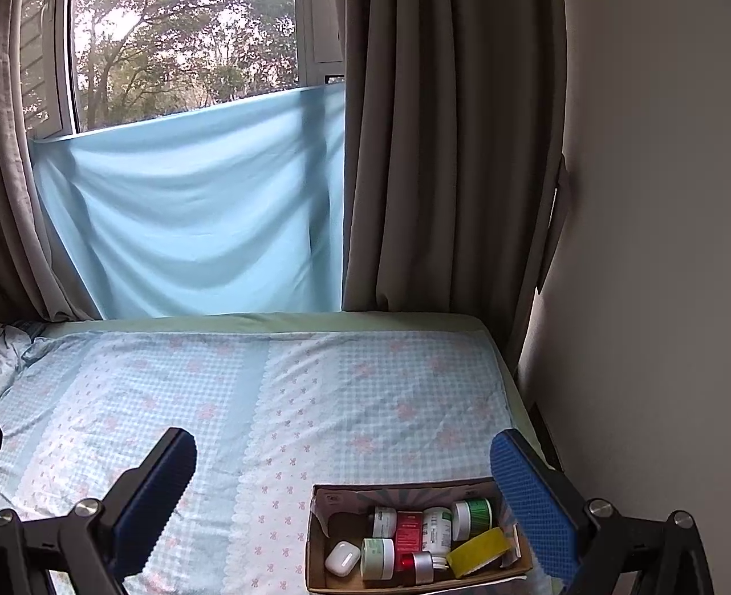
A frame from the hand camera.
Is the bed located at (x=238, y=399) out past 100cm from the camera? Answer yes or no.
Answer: No.
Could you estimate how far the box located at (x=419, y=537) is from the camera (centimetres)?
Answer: ~44.2cm.
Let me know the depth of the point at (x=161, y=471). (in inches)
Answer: ~3.1in.
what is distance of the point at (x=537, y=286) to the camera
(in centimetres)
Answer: ~89.2cm.
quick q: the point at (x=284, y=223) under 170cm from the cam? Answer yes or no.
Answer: Yes.
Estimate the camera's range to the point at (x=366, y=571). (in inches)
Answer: ~15.1in.
